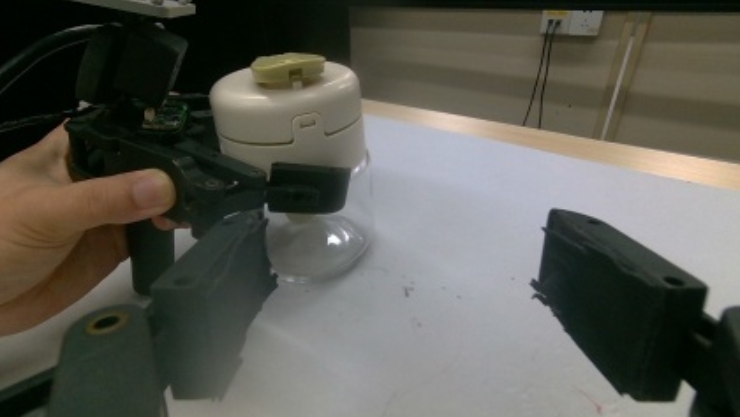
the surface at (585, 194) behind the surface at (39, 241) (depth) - 14.0cm.
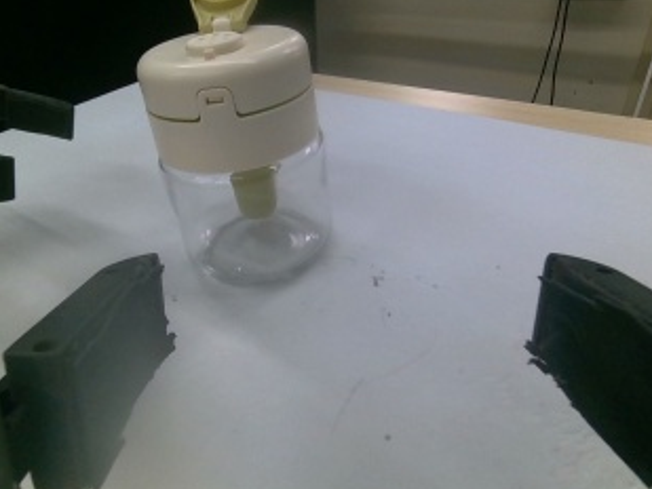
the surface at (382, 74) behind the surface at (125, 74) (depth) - 71.3cm.
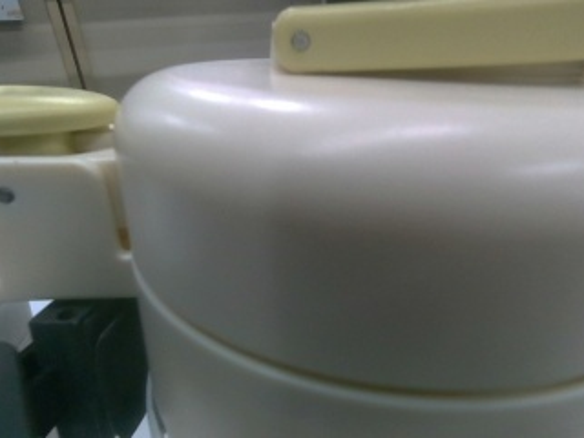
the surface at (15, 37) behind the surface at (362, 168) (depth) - 103.6cm.
